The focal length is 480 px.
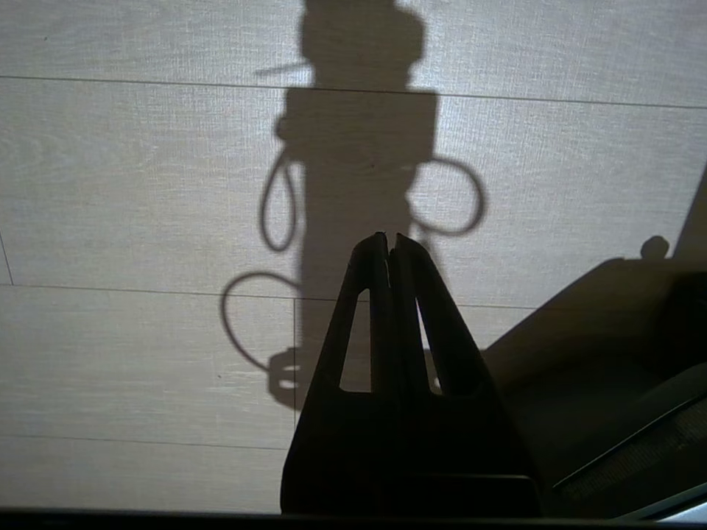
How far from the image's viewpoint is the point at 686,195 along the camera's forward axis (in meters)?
0.439

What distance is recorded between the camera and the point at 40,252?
0.464 m

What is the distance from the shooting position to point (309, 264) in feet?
1.526

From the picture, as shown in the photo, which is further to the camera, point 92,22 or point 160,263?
point 160,263

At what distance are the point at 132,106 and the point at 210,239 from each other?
0.435ft

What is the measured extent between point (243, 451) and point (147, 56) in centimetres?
42.6

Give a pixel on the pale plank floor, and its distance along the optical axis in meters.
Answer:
[94,185], 0.437 meters

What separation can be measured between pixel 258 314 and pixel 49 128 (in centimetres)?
25.1

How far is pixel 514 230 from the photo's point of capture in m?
0.452

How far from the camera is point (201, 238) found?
45.5 cm

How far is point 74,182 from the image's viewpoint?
436 millimetres

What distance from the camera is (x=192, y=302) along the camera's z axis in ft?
1.581

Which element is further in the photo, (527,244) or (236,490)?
(236,490)

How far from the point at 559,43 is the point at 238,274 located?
1.133 ft

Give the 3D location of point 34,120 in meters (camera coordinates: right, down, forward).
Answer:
(-0.280, -0.127, 0.416)

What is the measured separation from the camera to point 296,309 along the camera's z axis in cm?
48.3

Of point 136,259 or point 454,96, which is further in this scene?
point 136,259

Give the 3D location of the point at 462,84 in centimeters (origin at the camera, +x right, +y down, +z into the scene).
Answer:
(9.1, -15.1, 40.4)
